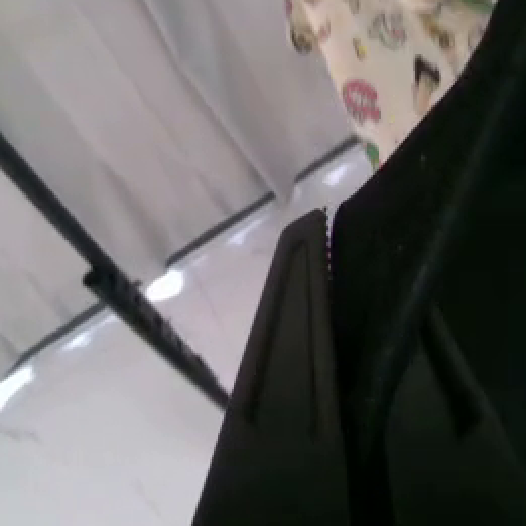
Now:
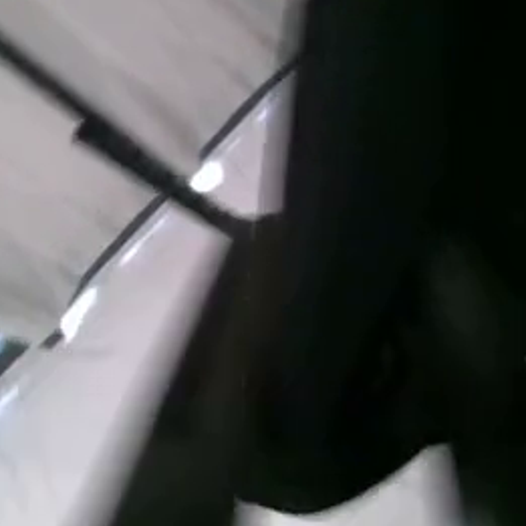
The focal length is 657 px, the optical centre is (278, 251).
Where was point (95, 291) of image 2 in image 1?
[32, 370]
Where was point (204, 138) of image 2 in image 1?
[175, 246]
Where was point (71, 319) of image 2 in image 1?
[1, 392]
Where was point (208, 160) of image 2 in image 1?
[173, 268]
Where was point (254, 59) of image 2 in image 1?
[238, 187]
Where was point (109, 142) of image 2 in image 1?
[112, 288]
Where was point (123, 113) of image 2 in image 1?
[105, 210]
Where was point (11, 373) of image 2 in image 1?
out of view
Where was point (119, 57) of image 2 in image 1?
[114, 159]
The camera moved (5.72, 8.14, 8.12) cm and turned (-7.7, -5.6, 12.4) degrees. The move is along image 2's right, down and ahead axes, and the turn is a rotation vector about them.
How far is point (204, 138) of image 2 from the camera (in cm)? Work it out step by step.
Match in image 1: (175, 246)
Lens distortion: small
Without the rotation = (175, 246) rotated by (7.7, 5.6, -12.4) degrees = (231, 174)
Shift in y = 174 - 138 = 36 px
Pixels from centre = 174 - 251 = -77 px
Depth = (focal length * move down - pixels from centre * move ahead) / shift = (657 * 8.14 - (-77) * 8.12) / 36 = (5347.98 - (-625.24)) / 36 = 5973.22 / 36 = 165.9 cm
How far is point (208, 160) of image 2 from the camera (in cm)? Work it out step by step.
Match in image 1: (173, 268)
Lens distortion: small
Without the rotation = (173, 268) rotated by (7.7, 5.6, -12.4) degrees = (234, 195)
Shift in y = 195 - 160 = 35 px
Pixels from centre = 195 - 251 = -56 px
Depth = (focal length * move down - pixels from centre * move ahead) / shift = (657 * 8.14 - (-56) * 8.12) / 35 = (5347.98 - (-454.72)) / 35 = 5802.7 / 35 = 165.8 cm
